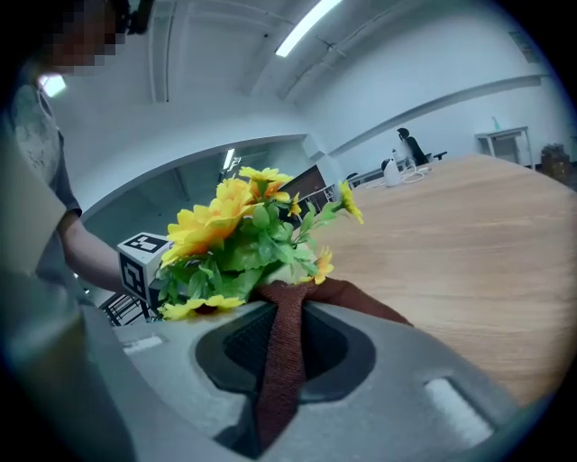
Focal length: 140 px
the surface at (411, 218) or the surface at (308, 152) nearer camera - the surface at (411, 218)
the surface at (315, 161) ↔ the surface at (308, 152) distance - 0.32 m
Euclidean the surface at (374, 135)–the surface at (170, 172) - 5.36 m
